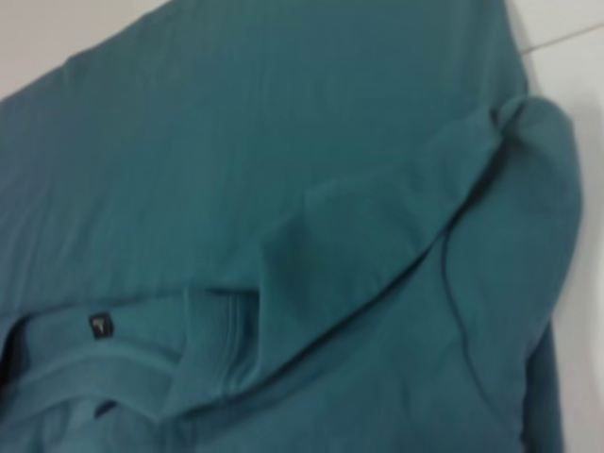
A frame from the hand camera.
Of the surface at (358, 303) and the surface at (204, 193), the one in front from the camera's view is the surface at (358, 303).
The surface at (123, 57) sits 0.486 m from the camera.
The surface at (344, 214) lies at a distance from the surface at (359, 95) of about 0.080 m.
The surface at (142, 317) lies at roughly 0.325 m from the camera.
